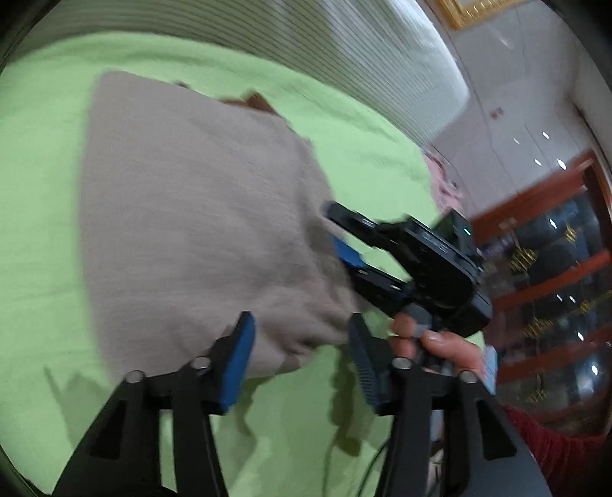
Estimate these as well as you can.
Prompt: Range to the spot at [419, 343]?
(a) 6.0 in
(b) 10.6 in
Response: a

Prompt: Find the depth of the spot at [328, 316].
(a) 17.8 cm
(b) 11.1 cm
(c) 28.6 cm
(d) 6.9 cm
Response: a

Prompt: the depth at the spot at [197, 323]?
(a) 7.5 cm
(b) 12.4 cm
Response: b

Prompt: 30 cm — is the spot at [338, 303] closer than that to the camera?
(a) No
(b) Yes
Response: b

